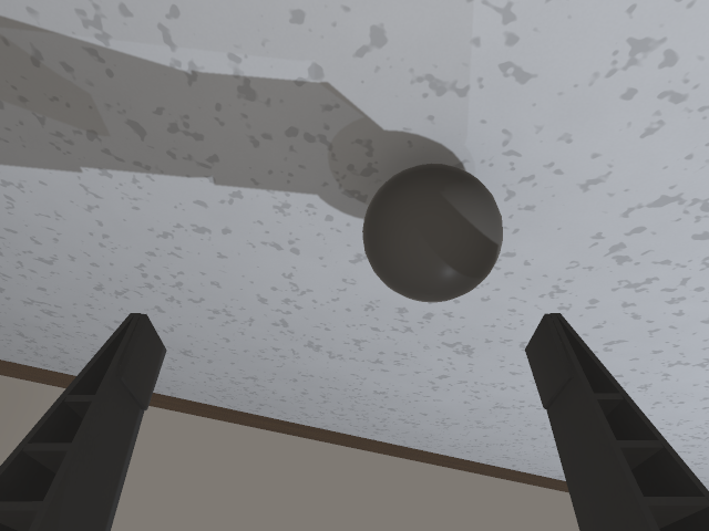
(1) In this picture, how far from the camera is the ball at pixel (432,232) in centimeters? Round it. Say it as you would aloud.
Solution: Twelve centimetres
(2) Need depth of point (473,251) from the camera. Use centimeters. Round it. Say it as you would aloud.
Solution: Twelve centimetres
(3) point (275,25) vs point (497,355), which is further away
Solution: Point (497,355)
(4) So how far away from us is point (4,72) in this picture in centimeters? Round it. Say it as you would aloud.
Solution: Fourteen centimetres
